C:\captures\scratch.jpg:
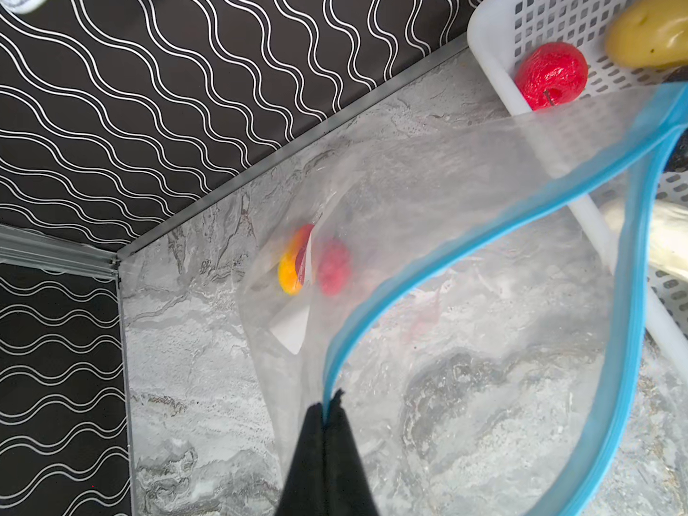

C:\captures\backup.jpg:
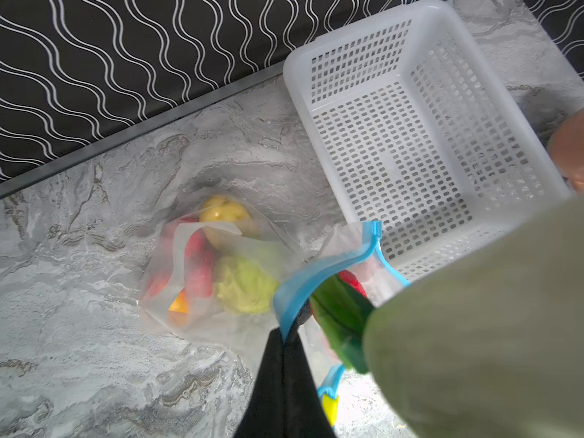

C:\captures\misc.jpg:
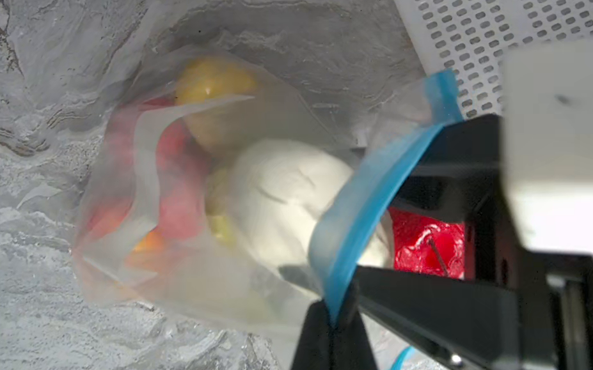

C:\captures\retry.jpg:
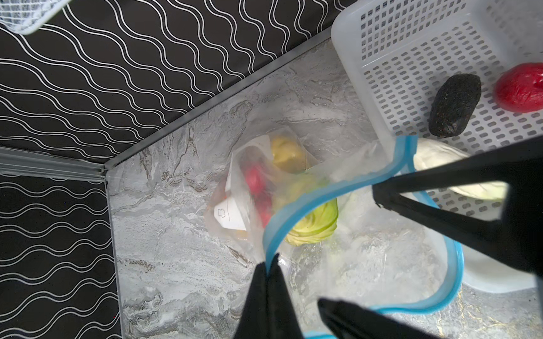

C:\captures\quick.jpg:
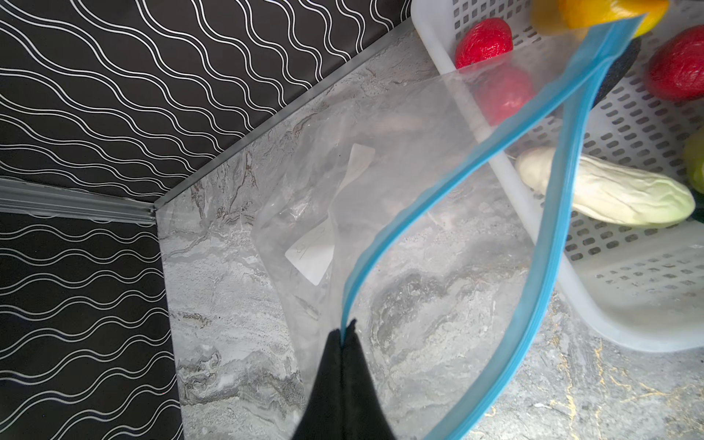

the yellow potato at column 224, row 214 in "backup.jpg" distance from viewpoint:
13.7 inches
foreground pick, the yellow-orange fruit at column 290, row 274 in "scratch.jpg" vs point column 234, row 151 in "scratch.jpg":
The yellow-orange fruit at column 290, row 274 in "scratch.jpg"
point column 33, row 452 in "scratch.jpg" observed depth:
15.6 inches
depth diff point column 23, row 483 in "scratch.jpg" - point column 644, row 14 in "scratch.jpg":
3.6 inches
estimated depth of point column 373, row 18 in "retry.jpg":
11.7 inches
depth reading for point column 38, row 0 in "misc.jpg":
15.9 inches
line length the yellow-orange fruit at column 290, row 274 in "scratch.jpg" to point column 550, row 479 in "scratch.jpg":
12.2 inches
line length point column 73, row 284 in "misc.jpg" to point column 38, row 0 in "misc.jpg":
9.5 inches
